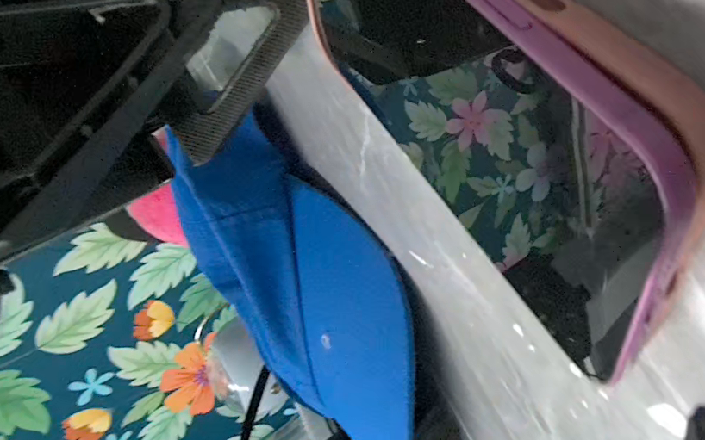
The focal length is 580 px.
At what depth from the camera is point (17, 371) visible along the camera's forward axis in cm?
68.2

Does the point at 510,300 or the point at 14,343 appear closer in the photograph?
the point at 510,300

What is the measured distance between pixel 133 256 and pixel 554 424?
547mm

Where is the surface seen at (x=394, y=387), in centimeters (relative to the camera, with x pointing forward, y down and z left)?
(27.3, 6.6, -2.1)

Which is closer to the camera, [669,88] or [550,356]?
[669,88]

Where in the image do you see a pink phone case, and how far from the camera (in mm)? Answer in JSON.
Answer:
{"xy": [632, 90], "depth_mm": 88}

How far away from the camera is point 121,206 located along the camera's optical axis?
0.231m

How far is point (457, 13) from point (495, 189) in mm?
40

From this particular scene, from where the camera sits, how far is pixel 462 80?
13.1cm

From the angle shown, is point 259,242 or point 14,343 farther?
point 14,343

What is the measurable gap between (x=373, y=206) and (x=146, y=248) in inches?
17.93

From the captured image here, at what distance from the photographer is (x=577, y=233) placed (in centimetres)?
11.4

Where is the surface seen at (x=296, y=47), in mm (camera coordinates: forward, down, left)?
(276, -73, 24)

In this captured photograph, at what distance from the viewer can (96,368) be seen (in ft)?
2.336

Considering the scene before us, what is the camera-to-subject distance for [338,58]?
185 millimetres

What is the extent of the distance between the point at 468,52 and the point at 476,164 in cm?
2.7

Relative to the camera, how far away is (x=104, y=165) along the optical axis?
0.190 m

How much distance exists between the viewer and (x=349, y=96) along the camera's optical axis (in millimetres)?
243
